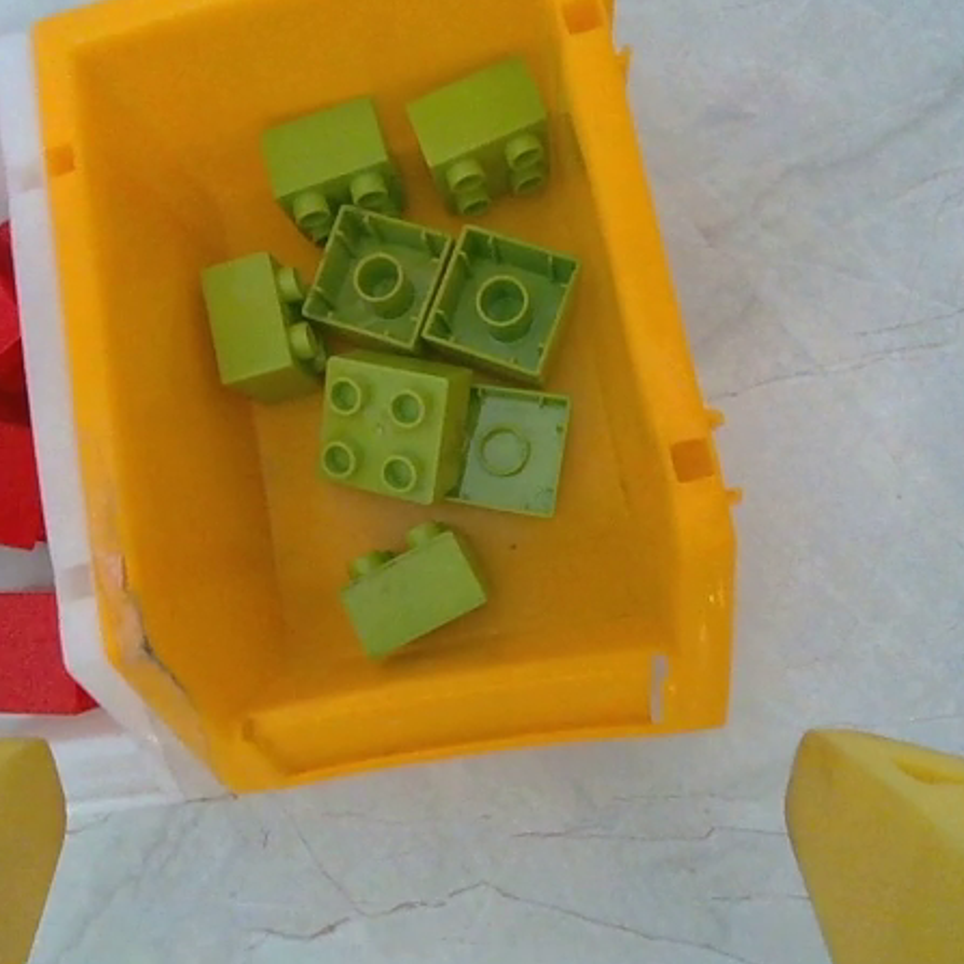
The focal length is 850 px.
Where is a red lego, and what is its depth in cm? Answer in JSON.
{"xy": [3, 660], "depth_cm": 22.3}
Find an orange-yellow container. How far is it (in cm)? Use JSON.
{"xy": [225, 544], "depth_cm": 20.9}
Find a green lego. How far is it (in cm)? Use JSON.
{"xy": [406, 596], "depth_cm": 20.1}
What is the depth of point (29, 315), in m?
0.180
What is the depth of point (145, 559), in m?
0.171
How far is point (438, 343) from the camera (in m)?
0.212
